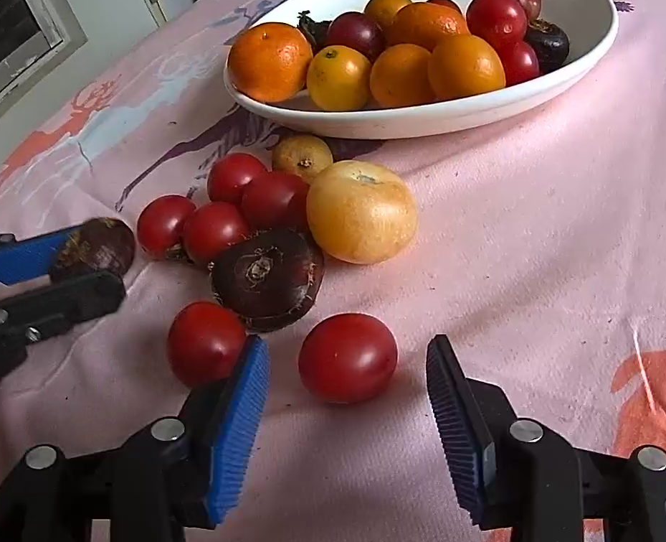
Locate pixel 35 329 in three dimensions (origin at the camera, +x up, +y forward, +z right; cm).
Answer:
(-2.2, 12.5, -10.1)

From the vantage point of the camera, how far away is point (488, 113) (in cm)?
17.2

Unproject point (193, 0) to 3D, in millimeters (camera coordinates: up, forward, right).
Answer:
(1016, 1395, -548)

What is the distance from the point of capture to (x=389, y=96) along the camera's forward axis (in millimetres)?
201

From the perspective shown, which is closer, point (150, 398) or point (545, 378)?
point (545, 378)

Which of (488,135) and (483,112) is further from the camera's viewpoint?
(488,135)

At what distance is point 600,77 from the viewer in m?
0.204

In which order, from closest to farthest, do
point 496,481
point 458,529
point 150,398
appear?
1. point 496,481
2. point 458,529
3. point 150,398

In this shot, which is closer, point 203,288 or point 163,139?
point 203,288

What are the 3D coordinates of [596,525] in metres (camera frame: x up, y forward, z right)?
(-0.071, 0.089, 0.069)

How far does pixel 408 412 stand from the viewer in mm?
130

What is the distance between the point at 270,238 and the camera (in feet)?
0.549

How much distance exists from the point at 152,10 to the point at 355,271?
5.167 ft

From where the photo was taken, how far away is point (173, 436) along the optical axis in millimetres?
78

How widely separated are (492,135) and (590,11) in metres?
0.129

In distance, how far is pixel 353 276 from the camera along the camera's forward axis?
172mm

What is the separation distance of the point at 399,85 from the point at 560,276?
115 millimetres

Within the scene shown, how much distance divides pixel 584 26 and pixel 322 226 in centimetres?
21.1

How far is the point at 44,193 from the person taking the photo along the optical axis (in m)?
0.308

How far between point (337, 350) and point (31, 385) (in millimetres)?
166

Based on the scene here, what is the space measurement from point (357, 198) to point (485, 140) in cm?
8.5

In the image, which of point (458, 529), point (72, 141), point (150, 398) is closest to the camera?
point (458, 529)

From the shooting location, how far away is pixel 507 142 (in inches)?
7.49
